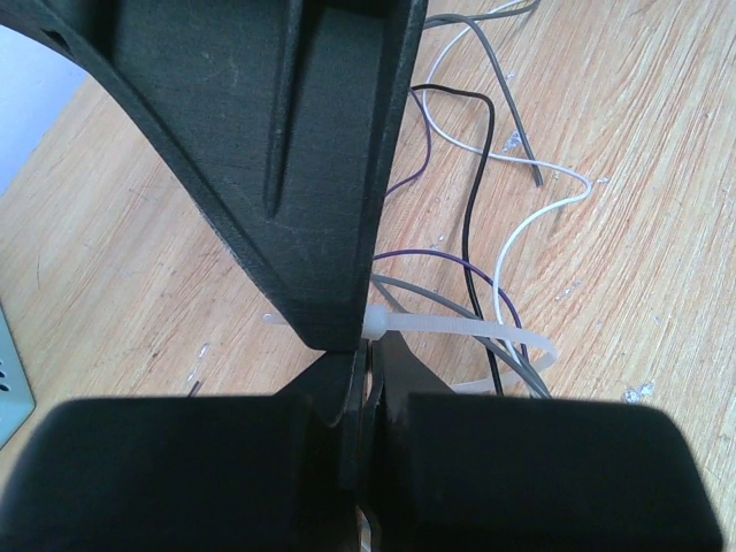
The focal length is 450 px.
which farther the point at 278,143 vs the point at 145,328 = The point at 145,328
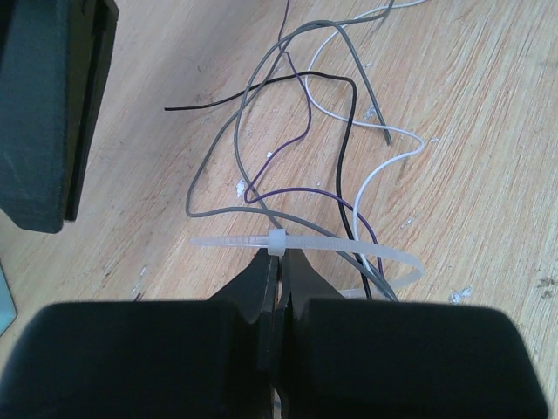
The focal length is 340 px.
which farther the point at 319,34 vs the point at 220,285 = The point at 319,34
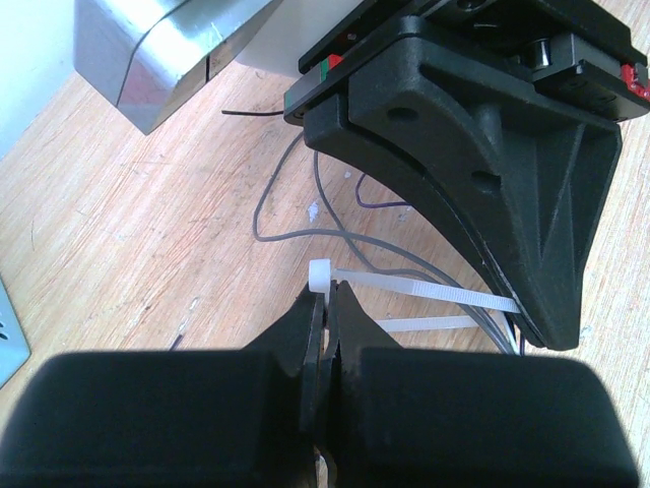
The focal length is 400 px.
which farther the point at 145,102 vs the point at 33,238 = The point at 33,238
